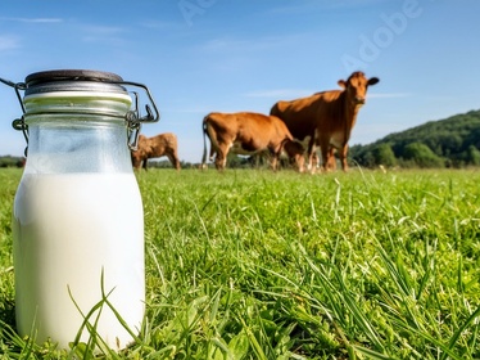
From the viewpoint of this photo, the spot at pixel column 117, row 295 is 21.6 in away.
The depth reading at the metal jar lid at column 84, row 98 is 21.0 in.
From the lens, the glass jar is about 21.1 in away.
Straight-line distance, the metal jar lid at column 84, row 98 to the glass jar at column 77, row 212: 3.4 in.
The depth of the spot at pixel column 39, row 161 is 21.9 in.
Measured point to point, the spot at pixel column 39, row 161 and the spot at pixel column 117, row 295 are 4.7 in apart.
